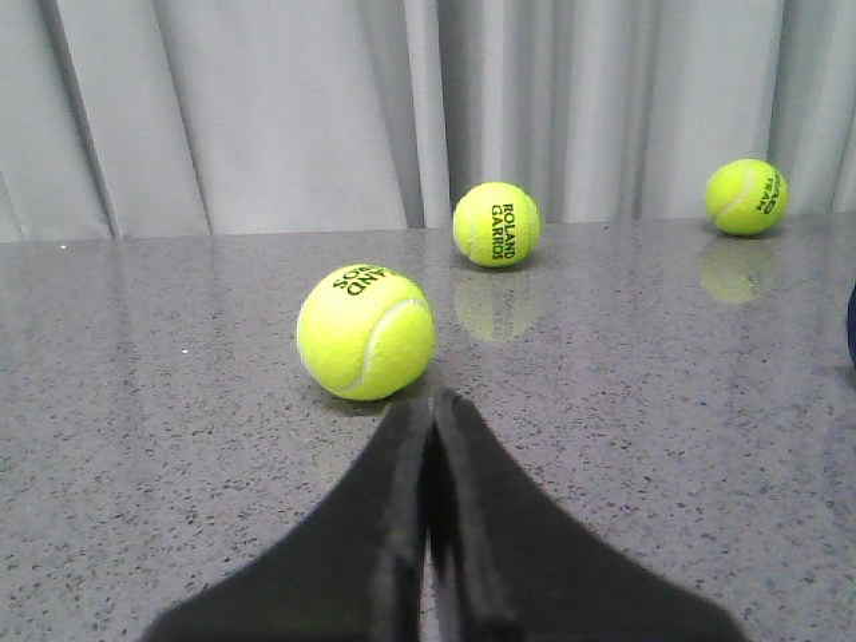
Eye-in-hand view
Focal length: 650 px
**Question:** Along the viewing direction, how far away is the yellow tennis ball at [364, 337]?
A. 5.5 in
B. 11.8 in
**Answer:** B

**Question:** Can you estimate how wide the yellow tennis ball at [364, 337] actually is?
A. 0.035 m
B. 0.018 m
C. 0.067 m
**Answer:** C

